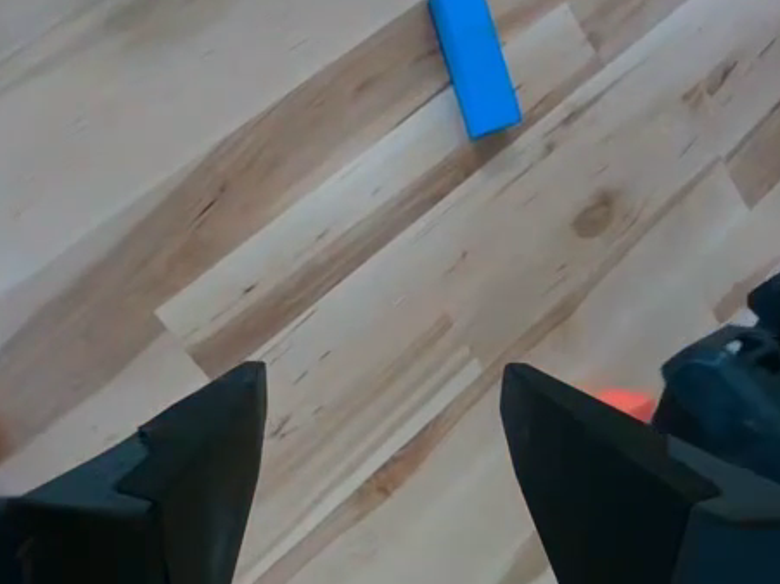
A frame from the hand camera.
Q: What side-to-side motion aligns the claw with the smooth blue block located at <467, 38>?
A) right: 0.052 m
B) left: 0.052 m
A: A
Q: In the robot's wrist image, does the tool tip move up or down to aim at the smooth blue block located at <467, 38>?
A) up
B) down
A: A
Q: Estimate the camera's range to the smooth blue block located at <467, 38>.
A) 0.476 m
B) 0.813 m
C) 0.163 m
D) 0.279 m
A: D
